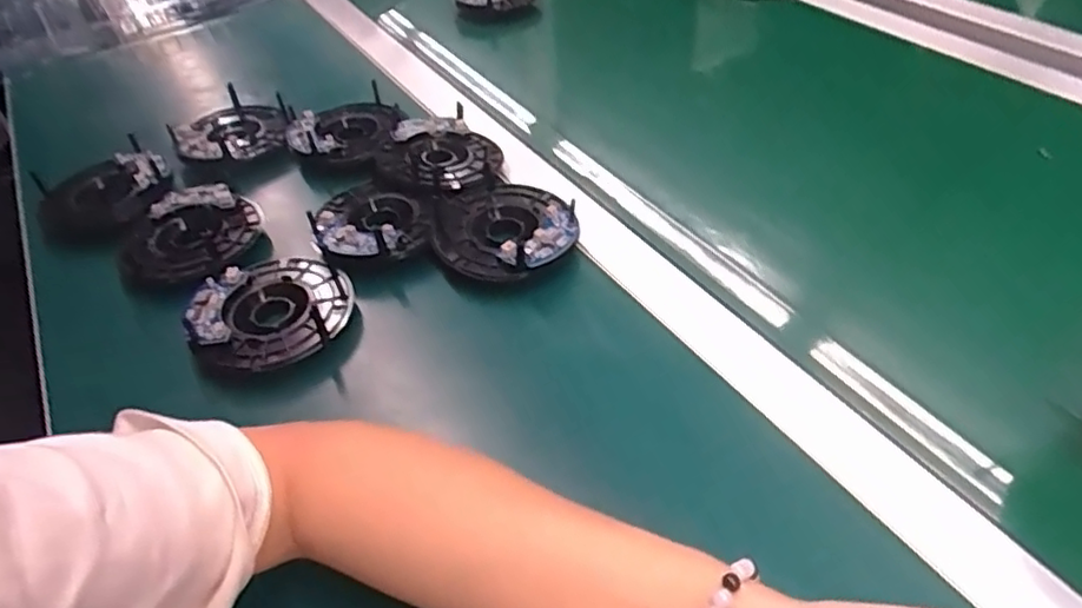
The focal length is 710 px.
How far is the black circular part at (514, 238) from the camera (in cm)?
49.4
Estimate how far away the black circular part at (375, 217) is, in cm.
51.8
